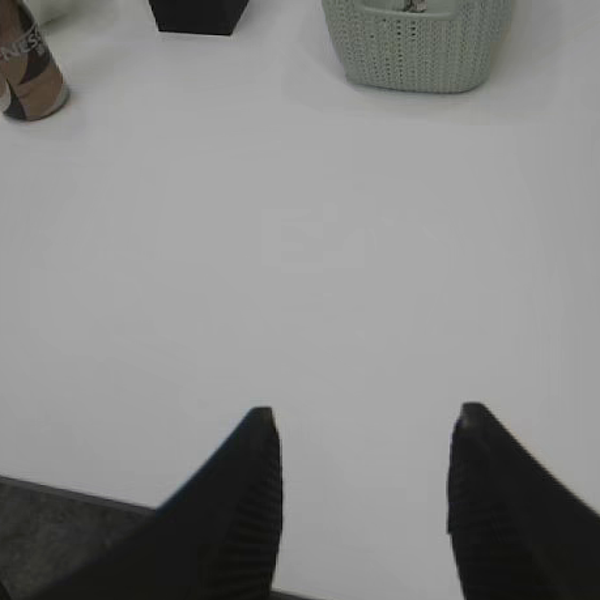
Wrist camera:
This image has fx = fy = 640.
> Left of the end effector or right of it, where's the pen holder located at (435, 51)? Tell me briefly.
Right, that's it.
> Camera frame question: should the TCP go up or down to point at the pen holder located at (435, 51)? Tell me briefly.
Needs to go up.
> What forward distance along the tool axis separates the fingertips from the pen holder located at (435, 51), in cm? A rough figure will do. Tell me briefly.
About 42 centimetres.
